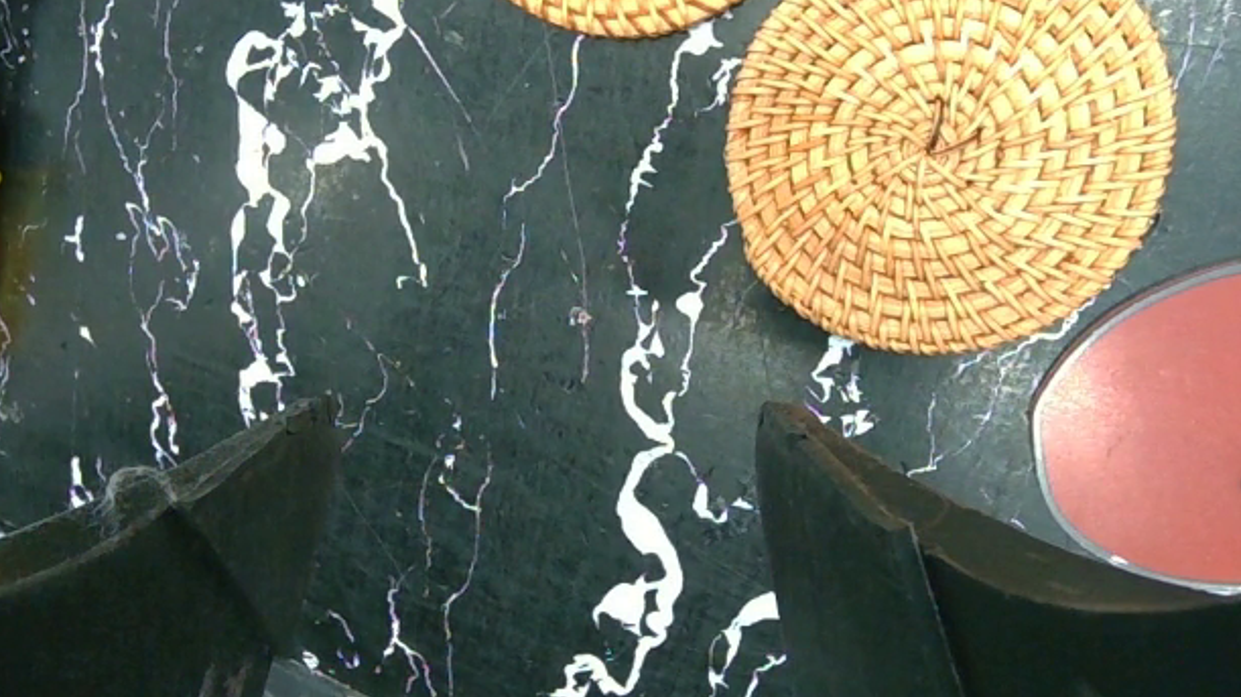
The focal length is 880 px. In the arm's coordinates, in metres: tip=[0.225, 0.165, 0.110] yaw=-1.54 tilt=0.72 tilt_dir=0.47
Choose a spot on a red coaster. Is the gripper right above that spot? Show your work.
Red coaster: at (1237, 427)
Going straight down, the gripper lands at: (678, 302)
Error right in the image ≈ 0.132 m
Error up in the image ≈ -0.021 m
Image right, in the arm's axes = (cos(yaw), sin(yaw)) = (cos(-1.54), sin(-1.54)) = (0.031, -1.000)
Image up, in the arm's axes = (-sin(yaw), cos(yaw)) = (1.000, 0.031)
Move = error right × image right + error up × image up = 0.132 × (0.031, -1.000) + (-0.021) × (1.000, 0.031) = (-0.017, -0.133) m
Target = tip + move = (0.225, 0.165) + (-0.017, -0.133) = (0.208, 0.032) m
Length of the move = √((-0.017)² + (-0.133)²) = 0.134 m
Lined up (within 0.02 m)? 0.134 ≥ 0.02, so no
